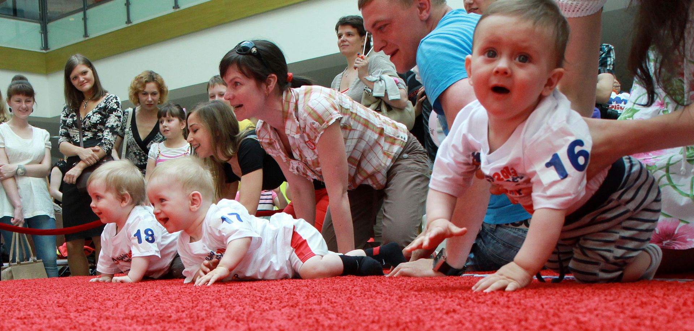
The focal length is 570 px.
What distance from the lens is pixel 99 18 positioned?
351 inches

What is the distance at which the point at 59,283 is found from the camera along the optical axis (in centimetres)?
266

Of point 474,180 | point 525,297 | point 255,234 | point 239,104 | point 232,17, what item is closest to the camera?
point 525,297

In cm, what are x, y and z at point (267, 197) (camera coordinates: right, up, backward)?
(-58, -23, -416)

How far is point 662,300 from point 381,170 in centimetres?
193

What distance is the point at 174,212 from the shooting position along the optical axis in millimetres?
2207

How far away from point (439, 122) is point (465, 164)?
1.18 metres

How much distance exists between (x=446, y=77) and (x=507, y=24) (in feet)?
2.03

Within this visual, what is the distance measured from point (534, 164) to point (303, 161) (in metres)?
1.68

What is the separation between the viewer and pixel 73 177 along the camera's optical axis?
3.91 meters

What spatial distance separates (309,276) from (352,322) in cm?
131

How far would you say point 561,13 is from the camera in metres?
1.28

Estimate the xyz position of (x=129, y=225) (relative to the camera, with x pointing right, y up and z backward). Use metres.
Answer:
(-1.05, -0.29, -2.76)

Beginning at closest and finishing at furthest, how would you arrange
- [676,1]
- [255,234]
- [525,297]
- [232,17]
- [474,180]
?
1. [525,297]
2. [676,1]
3. [474,180]
4. [255,234]
5. [232,17]

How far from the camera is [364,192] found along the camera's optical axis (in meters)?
3.10

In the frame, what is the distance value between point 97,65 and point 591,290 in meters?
9.26

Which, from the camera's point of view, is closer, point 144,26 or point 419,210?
point 419,210

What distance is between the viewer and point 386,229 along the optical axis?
9.18 feet

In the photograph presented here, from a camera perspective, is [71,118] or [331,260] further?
[71,118]

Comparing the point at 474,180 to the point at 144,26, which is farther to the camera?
the point at 144,26

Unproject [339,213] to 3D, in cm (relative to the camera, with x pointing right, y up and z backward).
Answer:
(-4, -22, -257)

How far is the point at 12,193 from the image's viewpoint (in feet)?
14.0

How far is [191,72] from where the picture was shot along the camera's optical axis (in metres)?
7.95
